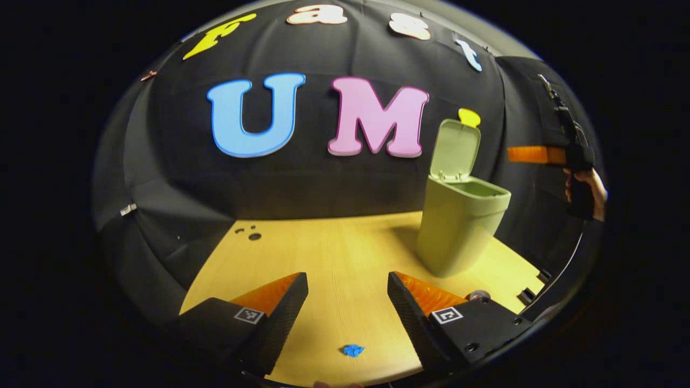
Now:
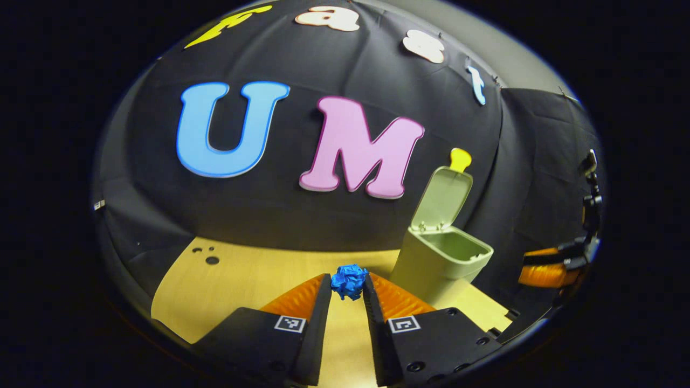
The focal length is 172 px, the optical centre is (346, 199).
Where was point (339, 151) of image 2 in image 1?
[358, 119]
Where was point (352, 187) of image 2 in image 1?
[375, 149]
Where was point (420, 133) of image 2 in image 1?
[426, 98]
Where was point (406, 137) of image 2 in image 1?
[413, 103]
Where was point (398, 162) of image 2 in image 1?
[411, 123]
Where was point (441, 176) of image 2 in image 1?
[448, 128]
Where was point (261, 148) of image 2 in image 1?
[291, 126]
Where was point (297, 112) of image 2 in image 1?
[315, 94]
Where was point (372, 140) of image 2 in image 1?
[384, 108]
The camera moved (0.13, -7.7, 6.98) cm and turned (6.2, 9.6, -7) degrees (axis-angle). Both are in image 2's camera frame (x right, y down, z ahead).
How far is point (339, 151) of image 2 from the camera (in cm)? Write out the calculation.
Same point in image 1: (358, 119)
Lens distortion: too large to triangulate
Depth ≈ 45.4 cm
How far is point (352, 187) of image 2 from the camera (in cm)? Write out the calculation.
Same point in image 1: (375, 149)
Lens distortion: too large to triangulate
Depth ≈ 51.3 cm
